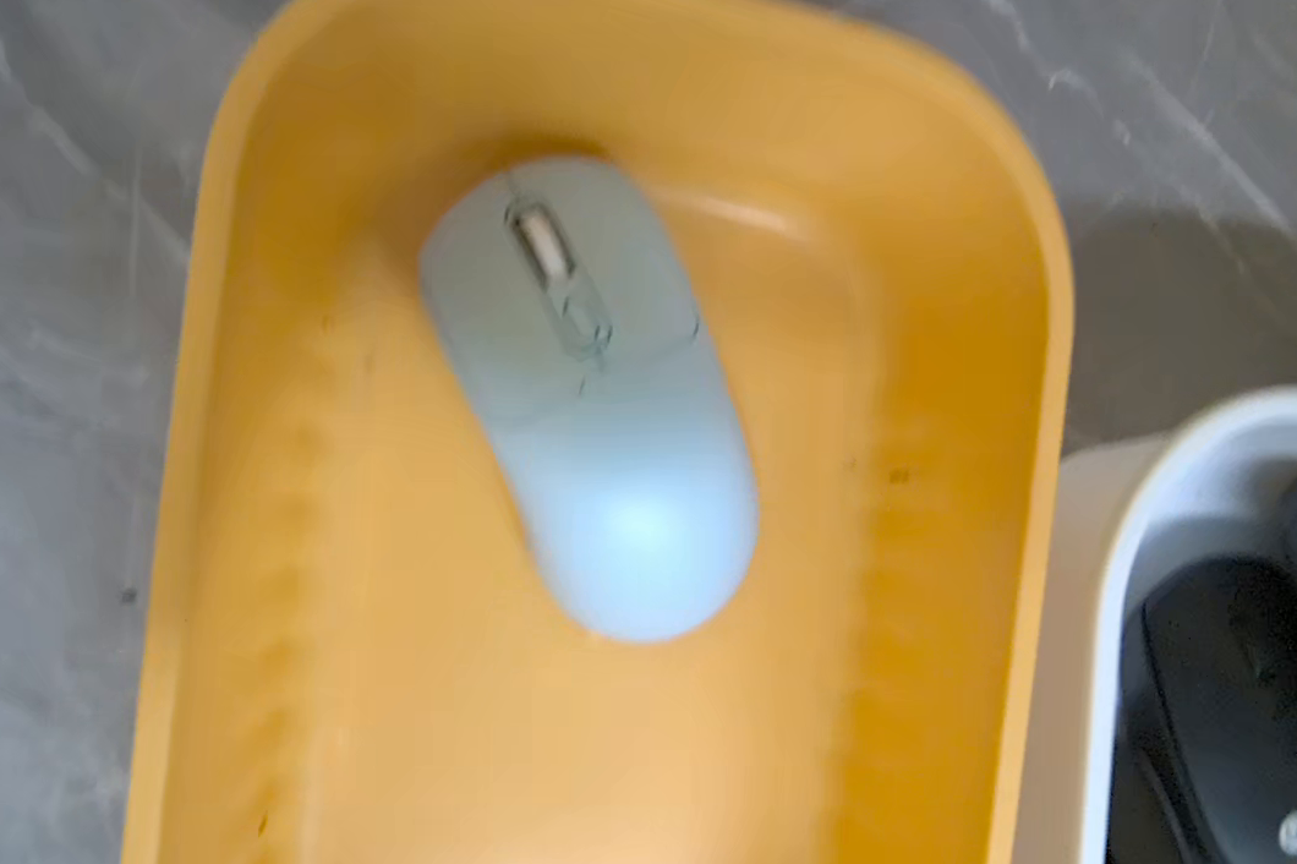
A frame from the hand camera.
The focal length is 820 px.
Explaining to a person looking back at the camera: is the black mouse seen at column 1225, row 687 on their left or right relative to the light blue mouse seen at column 556, row 289?
a: left
b: right
a

From the camera's view, the light blue mouse seen at column 556, row 289 is not on which side of the black mouse seen at column 1225, row 687: right or left?
a: right
b: left
a

